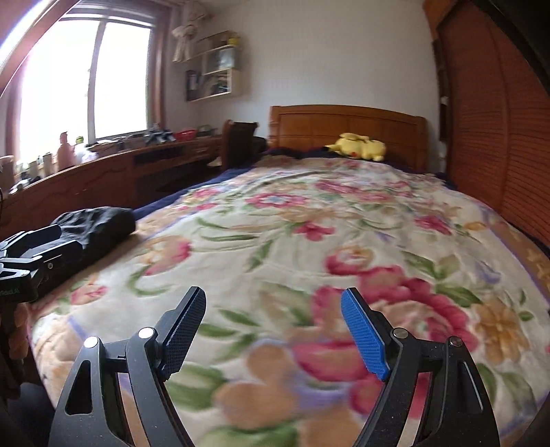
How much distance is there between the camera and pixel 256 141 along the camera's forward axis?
170.2 cm

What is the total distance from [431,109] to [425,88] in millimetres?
199

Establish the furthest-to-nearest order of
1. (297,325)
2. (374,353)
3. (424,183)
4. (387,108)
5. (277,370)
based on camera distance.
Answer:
(387,108) > (424,183) > (297,325) > (277,370) > (374,353)

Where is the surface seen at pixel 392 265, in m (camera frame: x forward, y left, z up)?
(0.332, -0.212, -0.044)

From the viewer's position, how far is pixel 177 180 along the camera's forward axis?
5.235ft

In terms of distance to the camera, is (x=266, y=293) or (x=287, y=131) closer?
(x=266, y=293)

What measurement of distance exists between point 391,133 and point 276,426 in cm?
191.1

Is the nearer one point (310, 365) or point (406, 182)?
point (310, 365)

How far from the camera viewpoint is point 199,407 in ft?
0.455

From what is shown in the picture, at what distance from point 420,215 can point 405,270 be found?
35.5cm

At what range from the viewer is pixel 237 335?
22.0cm

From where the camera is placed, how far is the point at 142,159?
1.240 metres

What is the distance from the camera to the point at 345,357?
188 mm

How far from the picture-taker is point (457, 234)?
1.381 feet

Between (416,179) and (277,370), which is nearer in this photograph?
(277,370)

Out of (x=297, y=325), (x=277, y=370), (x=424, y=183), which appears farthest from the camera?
(x=424, y=183)

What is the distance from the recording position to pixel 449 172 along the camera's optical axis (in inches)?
44.87

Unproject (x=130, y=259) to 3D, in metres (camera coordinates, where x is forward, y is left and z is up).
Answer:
(0.368, 0.269, -0.038)

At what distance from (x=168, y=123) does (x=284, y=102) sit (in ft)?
3.643

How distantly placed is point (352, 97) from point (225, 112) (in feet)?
4.062

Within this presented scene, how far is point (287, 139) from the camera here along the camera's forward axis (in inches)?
68.47

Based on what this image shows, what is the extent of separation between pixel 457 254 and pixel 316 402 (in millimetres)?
424

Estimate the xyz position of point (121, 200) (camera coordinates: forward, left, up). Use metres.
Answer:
(1.134, 0.917, 0.244)
